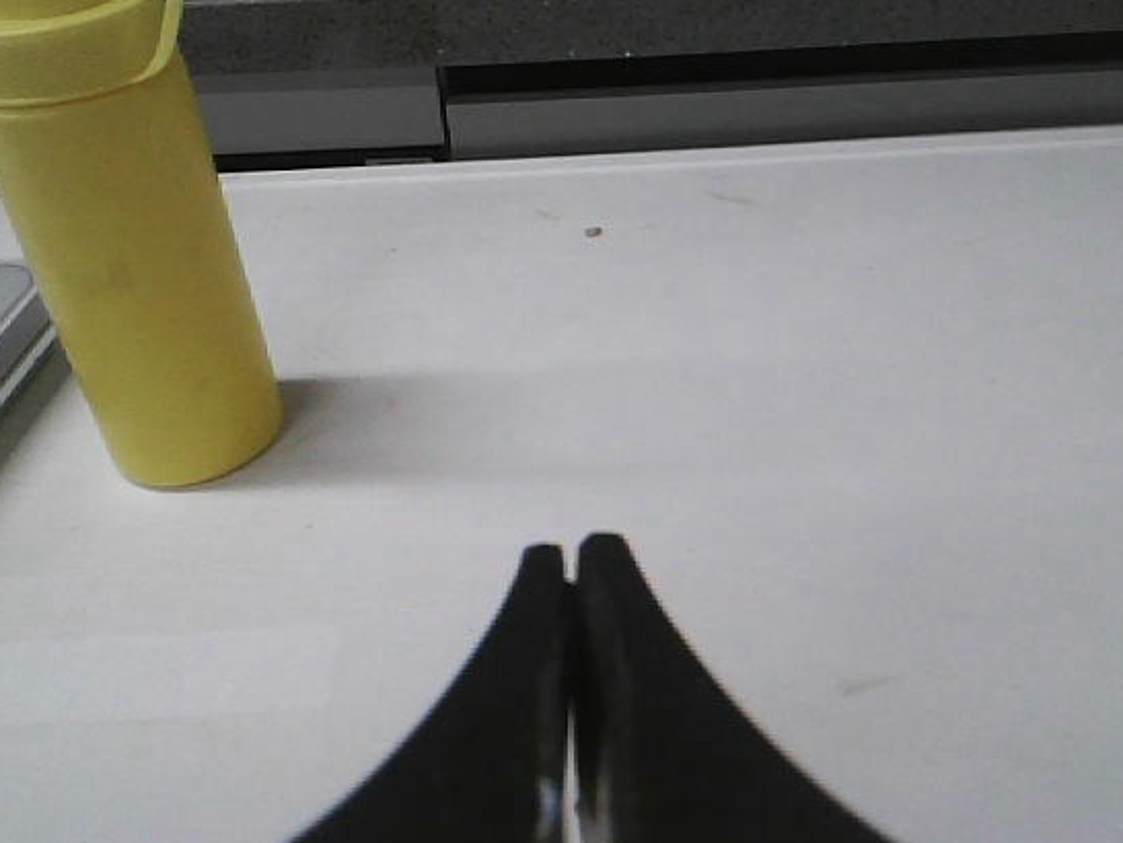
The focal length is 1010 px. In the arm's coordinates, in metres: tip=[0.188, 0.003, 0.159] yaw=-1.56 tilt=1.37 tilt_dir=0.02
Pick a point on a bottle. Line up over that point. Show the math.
Bottle: pixel (118, 221)
Going straight down, the gripper lands: below the image
Error right in the image ≈ -0.137 m
Error up in the image ≈ 0.185 m
Image right, in the arm's axes = (cos(yaw), sin(yaw)) = (cos(-1.56), sin(-1.56)) = (0.011, -1.000)
Image up, in the arm's axes = (-sin(yaw), cos(yaw)) = (1.000, 0.011)
Move = error right · image right + error up · image up = -0.137 · (0.011, -1.000) + 0.185 · (1.000, 0.011) = (0.183, 0.139) m
New position = tip + move = (0.188, 0.003) + (0.183, 0.139) = (0.371, 0.142) m
Distance to move = √(0.183² + 0.139²) = 0.230 m
Already lined up (within 0.02 m)? 0.230 ≥ 0.02, so no
